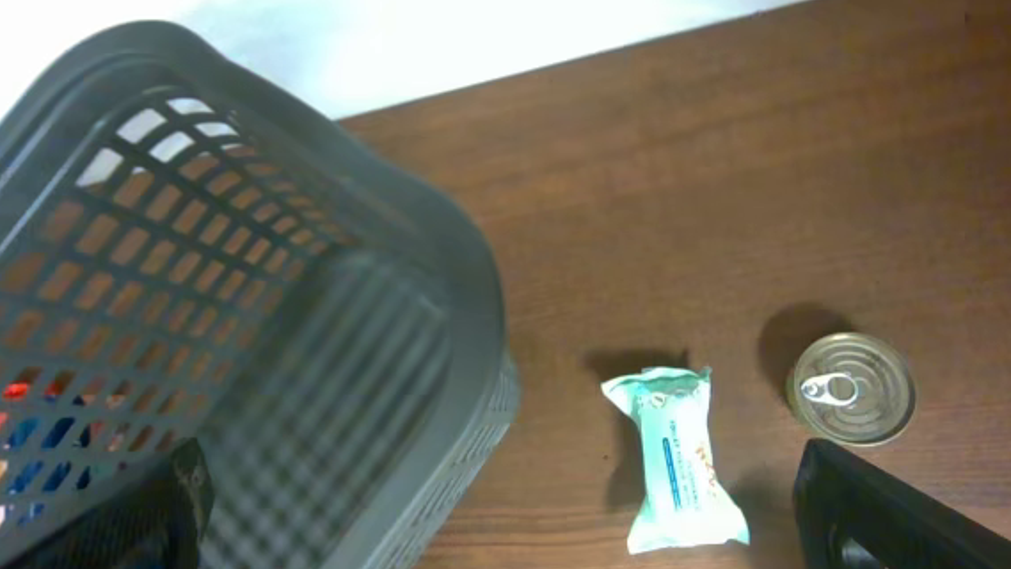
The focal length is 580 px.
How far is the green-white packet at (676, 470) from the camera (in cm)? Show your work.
Physical size ≈ 12.3 cm
Endpoints: (660, 366), (689, 547)
Size in the image = √((689 - 660)² + (547 - 366)²) = 183 px
Depth = focal length · physical size / size in the image = 580 · 12.3 / 183 = 39.0 cm
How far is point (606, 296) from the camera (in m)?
0.480
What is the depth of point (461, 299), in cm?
20.8
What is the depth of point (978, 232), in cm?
42.6
